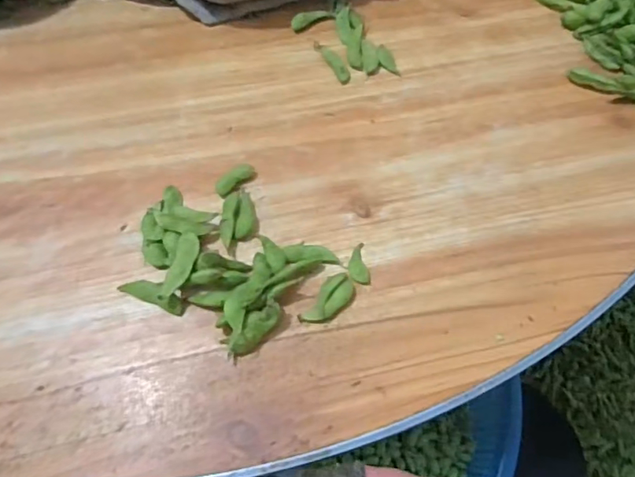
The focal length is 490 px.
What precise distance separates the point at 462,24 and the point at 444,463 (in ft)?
1.36

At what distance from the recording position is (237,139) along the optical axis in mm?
404

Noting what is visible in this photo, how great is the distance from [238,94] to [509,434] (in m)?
0.38

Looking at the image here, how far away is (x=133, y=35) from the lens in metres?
0.46

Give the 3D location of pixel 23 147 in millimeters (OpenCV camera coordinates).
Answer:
(-224, -69, 404)

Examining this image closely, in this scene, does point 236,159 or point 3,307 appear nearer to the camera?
point 3,307

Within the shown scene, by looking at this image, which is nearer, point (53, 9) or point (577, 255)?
point (577, 255)

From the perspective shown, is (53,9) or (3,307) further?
(53,9)

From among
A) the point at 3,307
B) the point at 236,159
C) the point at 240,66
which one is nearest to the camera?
the point at 3,307

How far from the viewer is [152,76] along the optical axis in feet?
1.42

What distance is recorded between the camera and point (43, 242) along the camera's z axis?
36.4 centimetres

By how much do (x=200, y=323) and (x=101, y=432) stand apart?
0.09 metres

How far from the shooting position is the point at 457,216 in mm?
365

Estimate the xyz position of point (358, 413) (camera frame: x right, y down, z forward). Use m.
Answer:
(0.026, 0.110, 0.303)

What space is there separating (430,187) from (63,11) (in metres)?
0.37

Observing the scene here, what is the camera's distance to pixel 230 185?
0.38 metres

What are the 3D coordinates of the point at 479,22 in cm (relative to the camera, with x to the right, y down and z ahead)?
(15.4, -20.3, 46.5)

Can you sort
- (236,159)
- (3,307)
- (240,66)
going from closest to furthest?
(3,307), (236,159), (240,66)

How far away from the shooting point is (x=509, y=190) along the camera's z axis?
14.69 inches

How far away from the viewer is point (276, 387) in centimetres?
31.2

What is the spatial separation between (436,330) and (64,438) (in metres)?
0.24

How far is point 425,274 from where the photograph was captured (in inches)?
13.53

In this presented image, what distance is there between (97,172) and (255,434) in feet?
0.76
